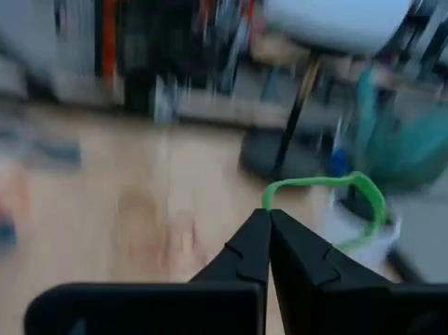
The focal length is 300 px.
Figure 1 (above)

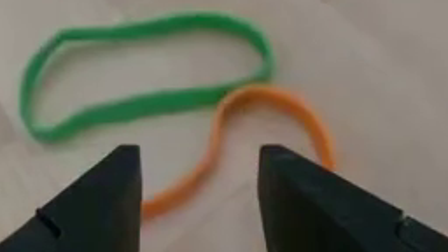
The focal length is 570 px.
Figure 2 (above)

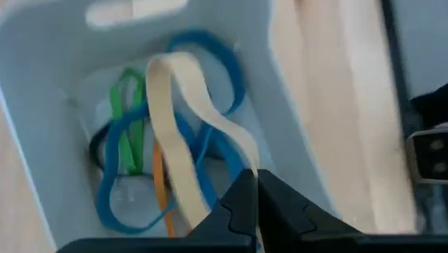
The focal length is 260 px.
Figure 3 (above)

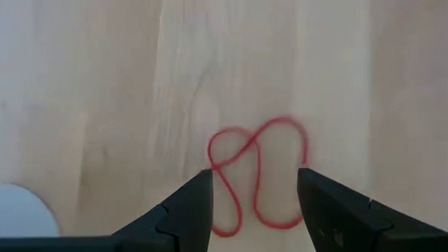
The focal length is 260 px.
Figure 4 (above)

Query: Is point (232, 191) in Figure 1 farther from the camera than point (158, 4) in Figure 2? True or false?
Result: true
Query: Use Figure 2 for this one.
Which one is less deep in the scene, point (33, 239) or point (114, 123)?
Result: point (33, 239)
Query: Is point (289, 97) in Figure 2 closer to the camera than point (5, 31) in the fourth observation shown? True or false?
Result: true
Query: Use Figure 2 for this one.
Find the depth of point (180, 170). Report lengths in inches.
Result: 5.8
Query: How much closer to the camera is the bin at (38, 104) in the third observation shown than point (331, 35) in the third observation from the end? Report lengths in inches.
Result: 1.1
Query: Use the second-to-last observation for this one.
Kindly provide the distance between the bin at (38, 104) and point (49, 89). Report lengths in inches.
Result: 0.8
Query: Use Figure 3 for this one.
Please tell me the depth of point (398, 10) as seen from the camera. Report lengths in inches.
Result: 10.2
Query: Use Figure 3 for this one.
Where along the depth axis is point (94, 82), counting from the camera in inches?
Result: 7.5
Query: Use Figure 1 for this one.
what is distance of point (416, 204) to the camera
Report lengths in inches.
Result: 89.6
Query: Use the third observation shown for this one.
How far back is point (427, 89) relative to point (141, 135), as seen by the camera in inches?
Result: 2.6
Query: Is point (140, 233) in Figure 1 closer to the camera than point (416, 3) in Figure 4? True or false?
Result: false
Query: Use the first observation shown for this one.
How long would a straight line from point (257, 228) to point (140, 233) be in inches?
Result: 12.1
